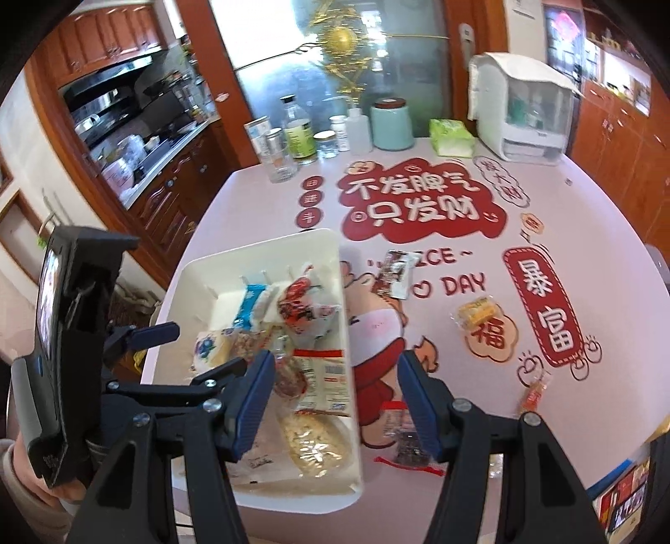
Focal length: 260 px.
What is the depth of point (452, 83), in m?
0.50
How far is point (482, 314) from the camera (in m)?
0.28
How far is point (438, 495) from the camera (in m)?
0.19
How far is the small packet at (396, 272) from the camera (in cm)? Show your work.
Actual size ≈ 4.3 cm
Opposite edges: (381, 268), (410, 277)
Size in the image = √((410 - 381)² + (277 - 268)²) = 30 px
Distance from the camera = focal length × actual size / size in the image = 260 × 4.3 / 30 = 37.3 cm
